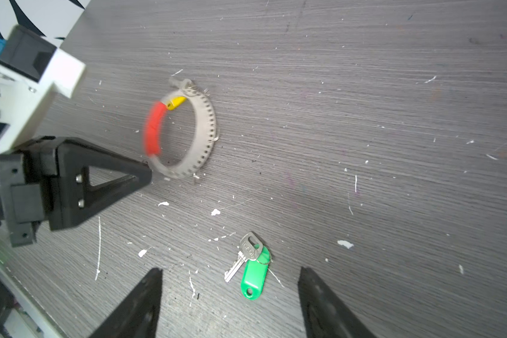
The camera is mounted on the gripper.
Left or right of the claw is the green tag?
Answer:
Right.
Left or right of the claw is the curved red sleeve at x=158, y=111?
Answer:
Left.
What is the forward (approach-axis) distance from the jaw tips to the green tag? Answer in centimetres. Round it.
Answer:
7 cm.
I want to point straight at the curved red sleeve. In my camera view, up or down?
Answer:
Up.
